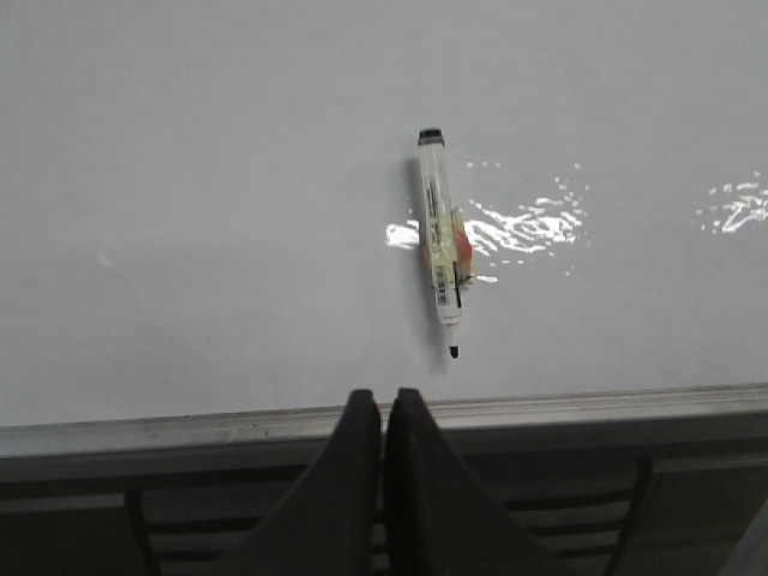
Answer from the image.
| required jaw opening for the marker | 0.7 inches. |
| true length of the marker | 5.2 inches. |
| the marker depth estimate | 13.4 inches. |
